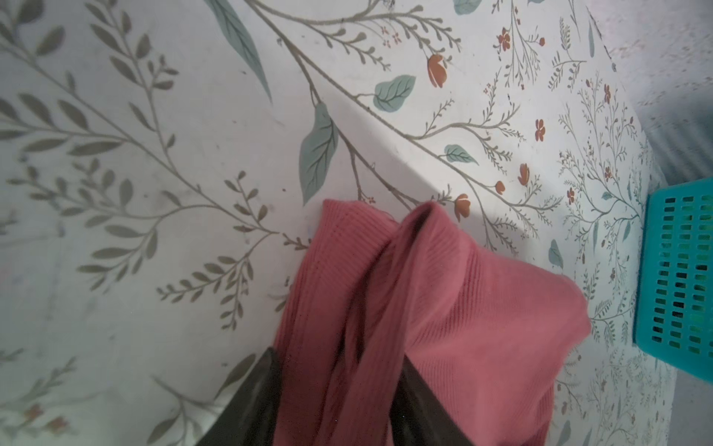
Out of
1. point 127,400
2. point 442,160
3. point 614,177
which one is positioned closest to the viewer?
point 127,400

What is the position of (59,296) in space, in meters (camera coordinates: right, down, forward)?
(-0.079, 0.020, 0.071)

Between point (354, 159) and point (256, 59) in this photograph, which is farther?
point (354, 159)

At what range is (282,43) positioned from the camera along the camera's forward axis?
0.098m

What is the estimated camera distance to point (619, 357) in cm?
29.4

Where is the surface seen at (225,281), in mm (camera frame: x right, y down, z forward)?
(-40, 21, 91)

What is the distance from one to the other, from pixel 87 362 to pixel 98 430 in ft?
0.068

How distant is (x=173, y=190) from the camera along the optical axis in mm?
83

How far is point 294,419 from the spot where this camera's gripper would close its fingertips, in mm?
26

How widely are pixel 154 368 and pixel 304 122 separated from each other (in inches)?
3.87

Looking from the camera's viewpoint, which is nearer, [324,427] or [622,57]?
[324,427]

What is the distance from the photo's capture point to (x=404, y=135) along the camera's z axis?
129 millimetres

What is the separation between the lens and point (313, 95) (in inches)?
4.14

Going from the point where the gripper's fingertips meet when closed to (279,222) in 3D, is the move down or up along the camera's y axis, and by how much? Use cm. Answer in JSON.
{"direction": "up", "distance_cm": 5.0}

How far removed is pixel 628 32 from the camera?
10.75 inches

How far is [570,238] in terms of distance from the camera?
22.4cm

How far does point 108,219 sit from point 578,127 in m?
0.335

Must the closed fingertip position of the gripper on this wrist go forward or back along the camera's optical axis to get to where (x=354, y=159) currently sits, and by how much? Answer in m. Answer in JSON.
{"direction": "forward", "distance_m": 0.021}

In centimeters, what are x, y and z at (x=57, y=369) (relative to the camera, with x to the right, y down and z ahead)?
(-8.0, 4.0, 7.1)

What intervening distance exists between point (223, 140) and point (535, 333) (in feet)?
0.591

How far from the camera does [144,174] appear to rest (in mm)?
79

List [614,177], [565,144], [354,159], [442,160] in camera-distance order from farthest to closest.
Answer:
[614,177], [565,144], [442,160], [354,159]

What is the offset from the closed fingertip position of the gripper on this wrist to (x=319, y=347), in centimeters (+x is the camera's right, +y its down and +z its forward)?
(-0.6, -0.6, 0.0)

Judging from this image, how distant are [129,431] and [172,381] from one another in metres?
0.017

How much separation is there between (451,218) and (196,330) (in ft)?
0.451

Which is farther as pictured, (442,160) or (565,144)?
(565,144)

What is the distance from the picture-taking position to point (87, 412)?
7.5 centimetres
